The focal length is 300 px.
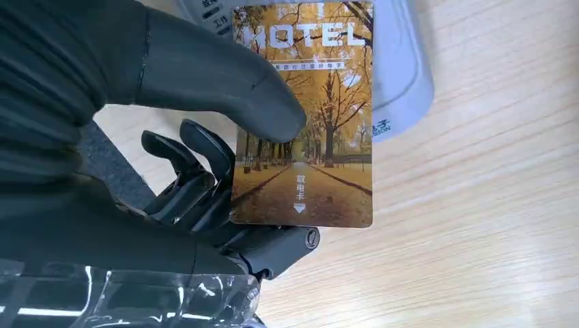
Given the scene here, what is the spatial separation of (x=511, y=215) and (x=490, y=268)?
0.044 m

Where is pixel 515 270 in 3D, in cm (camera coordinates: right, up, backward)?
(15.1, -7.0, -19.6)

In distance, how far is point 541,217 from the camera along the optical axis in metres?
0.175

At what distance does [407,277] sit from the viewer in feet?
0.682

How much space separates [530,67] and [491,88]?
1.7 cm

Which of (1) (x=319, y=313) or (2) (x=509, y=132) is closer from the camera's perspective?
(2) (x=509, y=132)

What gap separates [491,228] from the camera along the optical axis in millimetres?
182

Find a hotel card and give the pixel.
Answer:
[307, 137]

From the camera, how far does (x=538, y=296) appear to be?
20.5cm

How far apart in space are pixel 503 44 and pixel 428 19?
3.7cm

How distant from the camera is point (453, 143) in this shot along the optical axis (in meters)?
0.157

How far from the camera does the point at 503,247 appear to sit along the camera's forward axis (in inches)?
7.39

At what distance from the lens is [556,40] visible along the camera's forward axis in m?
0.131

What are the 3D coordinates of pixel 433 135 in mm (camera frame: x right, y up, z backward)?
(76, 16, -156)

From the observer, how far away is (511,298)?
208 mm

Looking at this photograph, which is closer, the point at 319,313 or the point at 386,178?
the point at 386,178

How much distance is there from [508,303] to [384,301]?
8.7cm

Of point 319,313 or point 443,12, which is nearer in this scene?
point 443,12
